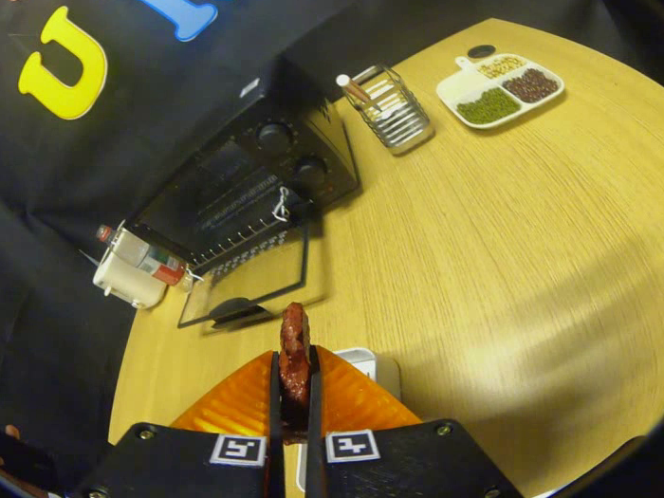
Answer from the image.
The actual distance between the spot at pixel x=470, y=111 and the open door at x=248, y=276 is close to 39.6 cm.
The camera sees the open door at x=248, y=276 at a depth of 42.4 cm.
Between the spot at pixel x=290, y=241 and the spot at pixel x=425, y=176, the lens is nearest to the spot at pixel x=425, y=176.
